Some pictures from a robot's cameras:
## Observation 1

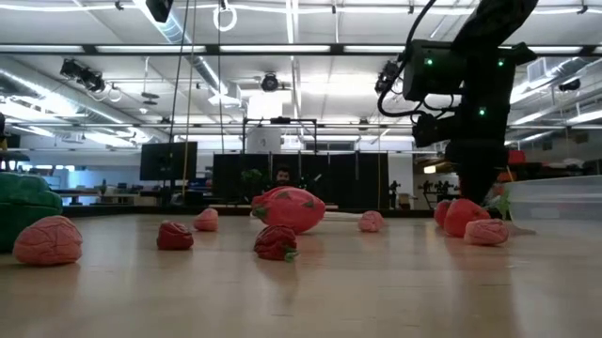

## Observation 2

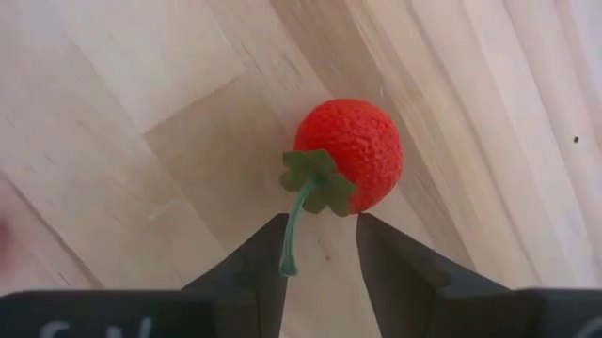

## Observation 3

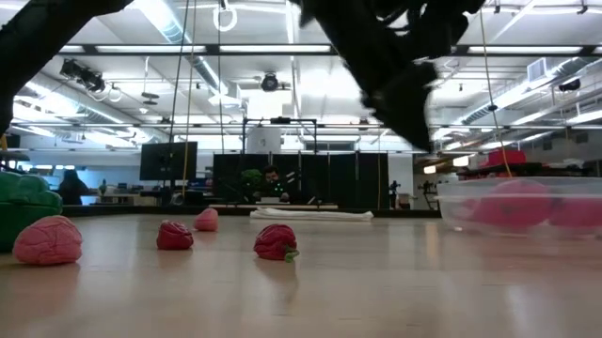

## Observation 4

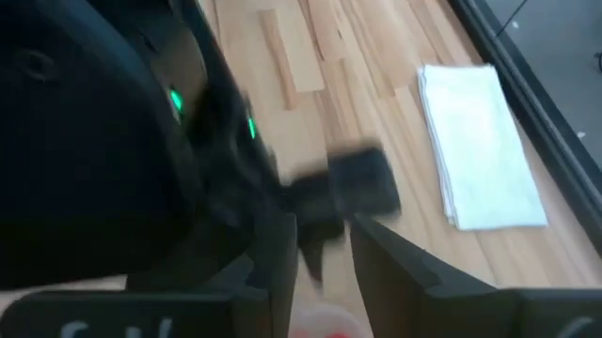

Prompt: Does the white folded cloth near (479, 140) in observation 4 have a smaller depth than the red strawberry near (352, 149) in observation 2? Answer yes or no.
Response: No.

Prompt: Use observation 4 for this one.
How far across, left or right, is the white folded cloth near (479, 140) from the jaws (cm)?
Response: Right: 22.6 cm.

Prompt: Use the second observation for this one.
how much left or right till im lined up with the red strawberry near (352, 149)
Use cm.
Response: Right: 0.6 cm.

